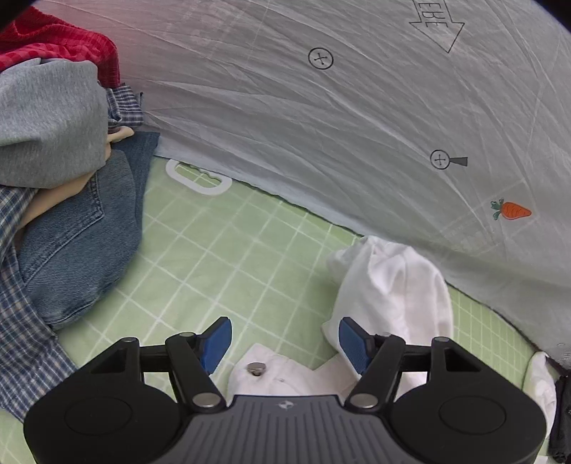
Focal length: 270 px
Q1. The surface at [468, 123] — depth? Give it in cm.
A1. Maybe 23.1 cm.

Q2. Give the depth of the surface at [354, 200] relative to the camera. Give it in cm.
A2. Roughly 36.0 cm from the viewpoint.

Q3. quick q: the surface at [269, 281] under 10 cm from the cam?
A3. No

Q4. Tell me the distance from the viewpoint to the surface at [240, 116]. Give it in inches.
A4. That's 12.1 in.

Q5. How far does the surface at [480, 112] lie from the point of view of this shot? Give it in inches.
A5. The surface at [480, 112] sits about 8.4 in away.

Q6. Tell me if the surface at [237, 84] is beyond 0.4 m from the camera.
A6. No

